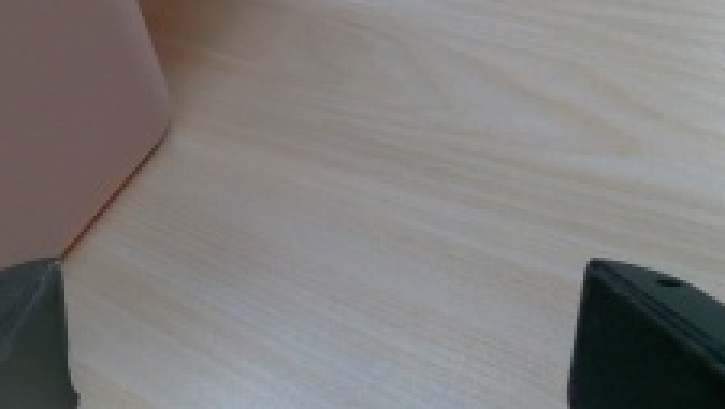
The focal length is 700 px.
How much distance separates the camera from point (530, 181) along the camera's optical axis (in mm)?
208

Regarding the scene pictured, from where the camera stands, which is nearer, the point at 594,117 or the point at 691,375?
the point at 691,375

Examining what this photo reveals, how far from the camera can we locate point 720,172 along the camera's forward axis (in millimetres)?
204

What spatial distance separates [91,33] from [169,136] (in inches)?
2.09

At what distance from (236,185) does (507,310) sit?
8.9 centimetres

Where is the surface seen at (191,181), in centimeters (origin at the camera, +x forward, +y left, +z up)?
(22.0, 5.5, 0.7)

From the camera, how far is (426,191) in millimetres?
209

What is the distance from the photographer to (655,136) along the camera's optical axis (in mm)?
213

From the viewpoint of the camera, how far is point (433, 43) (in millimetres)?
246

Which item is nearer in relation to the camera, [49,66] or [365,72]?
[49,66]

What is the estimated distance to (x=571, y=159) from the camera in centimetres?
21.1

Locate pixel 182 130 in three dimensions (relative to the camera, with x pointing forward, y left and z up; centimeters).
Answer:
(23.4, 6.1, 2.5)

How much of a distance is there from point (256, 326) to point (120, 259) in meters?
0.050

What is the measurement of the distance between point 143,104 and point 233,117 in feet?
0.106

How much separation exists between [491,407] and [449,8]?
0.146 m

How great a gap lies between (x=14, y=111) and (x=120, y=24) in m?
0.042

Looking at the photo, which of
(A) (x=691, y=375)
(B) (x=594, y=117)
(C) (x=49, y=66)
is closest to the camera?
(A) (x=691, y=375)

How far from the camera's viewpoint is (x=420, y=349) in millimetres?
179

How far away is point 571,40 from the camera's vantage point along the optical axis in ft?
0.789

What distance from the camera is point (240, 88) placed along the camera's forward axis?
0.799ft

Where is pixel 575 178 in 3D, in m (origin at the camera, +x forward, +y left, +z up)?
(0.207, -0.058, 0.007)

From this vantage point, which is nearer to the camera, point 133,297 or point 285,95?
point 133,297

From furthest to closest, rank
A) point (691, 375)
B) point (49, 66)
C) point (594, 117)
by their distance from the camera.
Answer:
point (594, 117), point (49, 66), point (691, 375)
